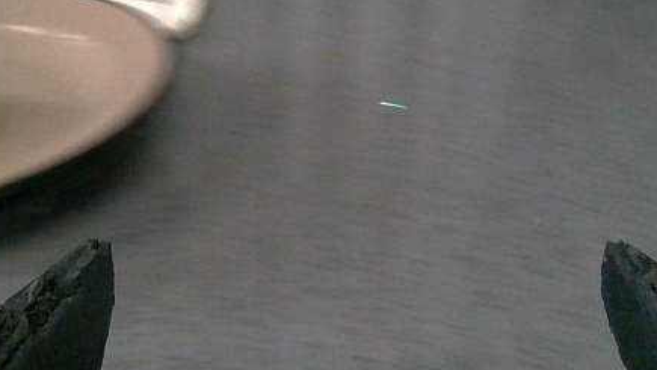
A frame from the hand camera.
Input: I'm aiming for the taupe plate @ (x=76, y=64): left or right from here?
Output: left
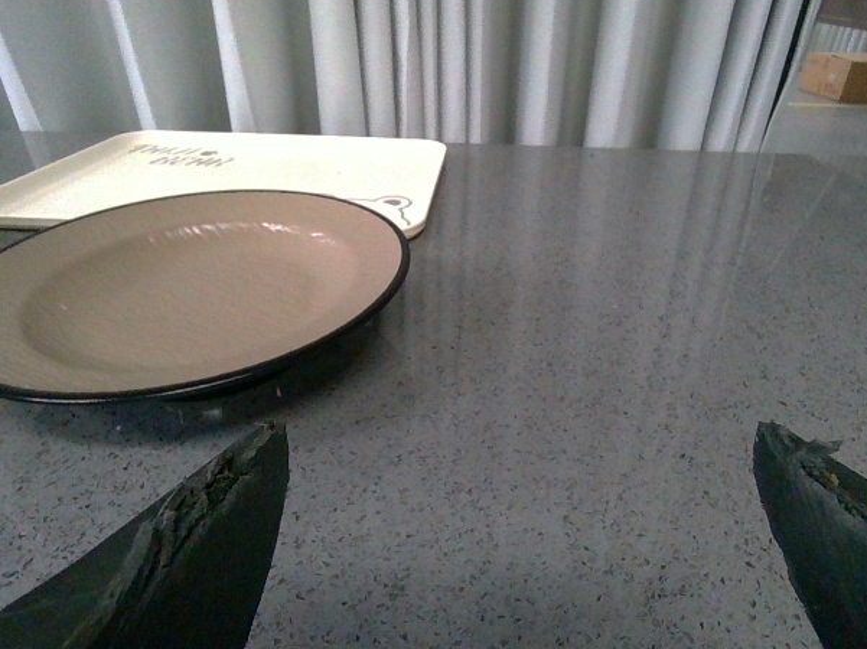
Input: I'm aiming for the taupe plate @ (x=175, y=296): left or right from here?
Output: left
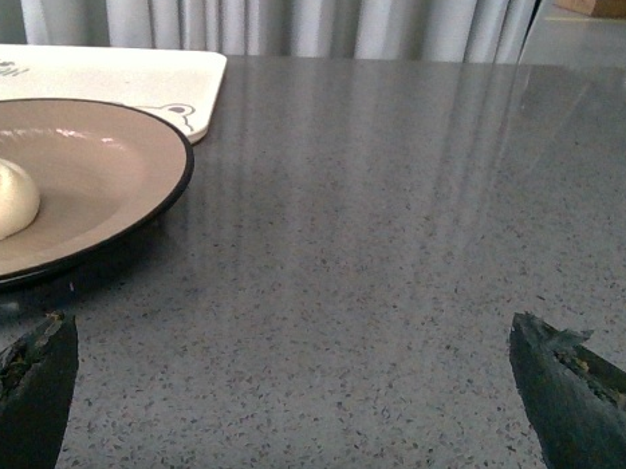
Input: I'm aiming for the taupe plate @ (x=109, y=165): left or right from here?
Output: left
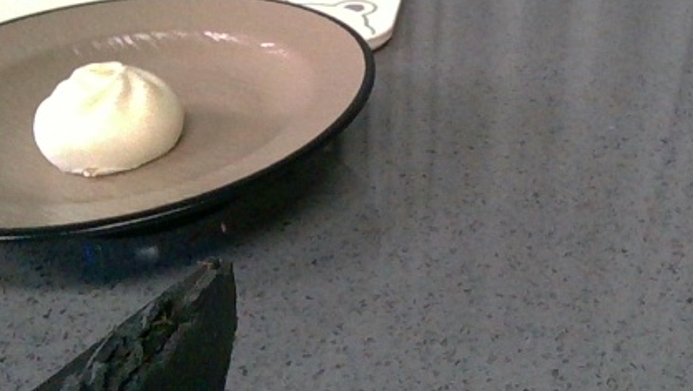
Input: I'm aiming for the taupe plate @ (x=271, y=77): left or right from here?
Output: left
